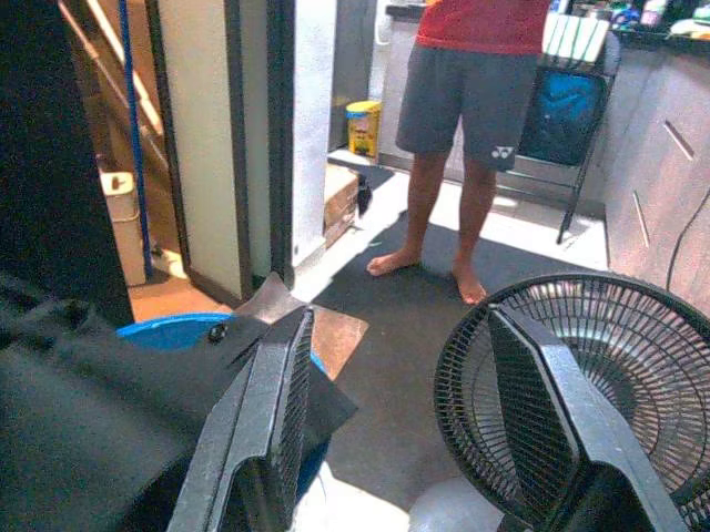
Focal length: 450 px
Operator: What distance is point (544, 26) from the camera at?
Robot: ~110.0 cm
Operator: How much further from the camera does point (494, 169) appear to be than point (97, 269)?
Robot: ~73.2 cm
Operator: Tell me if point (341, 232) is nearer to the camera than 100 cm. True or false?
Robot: false
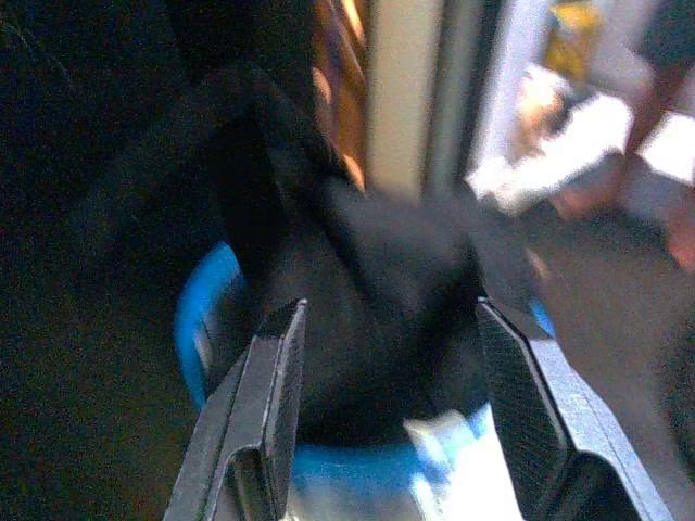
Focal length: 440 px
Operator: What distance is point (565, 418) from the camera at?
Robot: ~7.1 cm
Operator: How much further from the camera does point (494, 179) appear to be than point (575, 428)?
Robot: ~118.9 cm
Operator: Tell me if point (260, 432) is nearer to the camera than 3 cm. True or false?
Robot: false
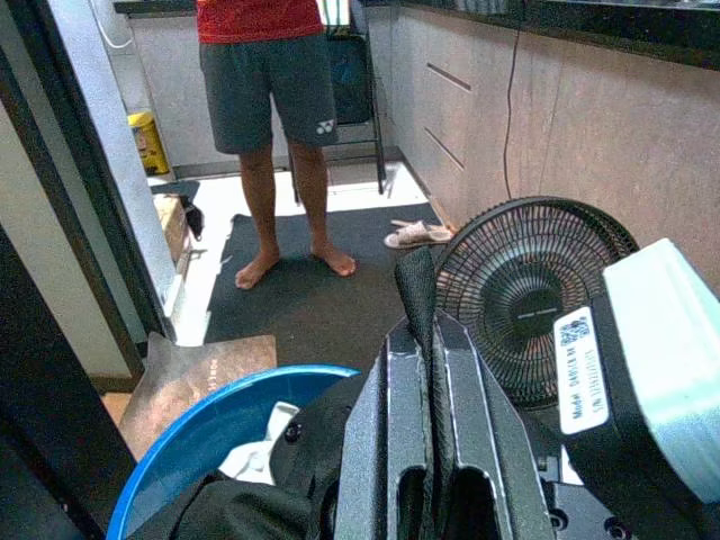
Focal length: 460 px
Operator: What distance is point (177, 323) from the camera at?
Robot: ~128.0 cm
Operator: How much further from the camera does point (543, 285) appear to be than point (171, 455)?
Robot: ~19.2 cm
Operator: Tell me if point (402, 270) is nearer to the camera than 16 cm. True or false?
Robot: true
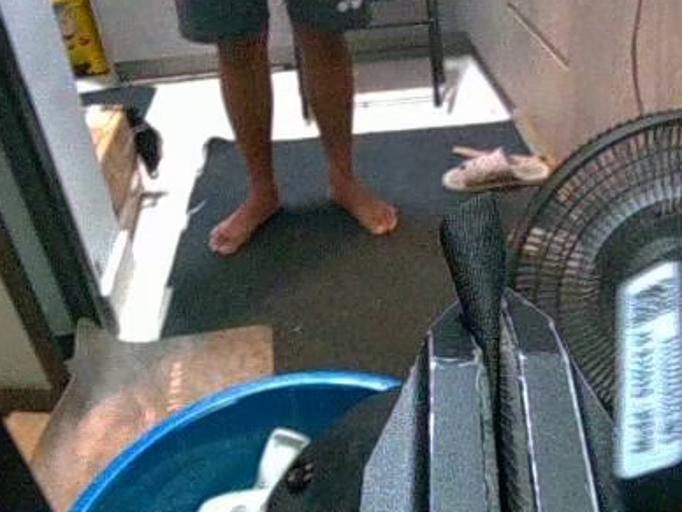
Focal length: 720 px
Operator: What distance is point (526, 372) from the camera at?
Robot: ~8.1 cm
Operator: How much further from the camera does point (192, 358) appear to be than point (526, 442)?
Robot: ~116.1 cm
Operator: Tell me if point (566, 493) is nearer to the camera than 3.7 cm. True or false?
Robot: false
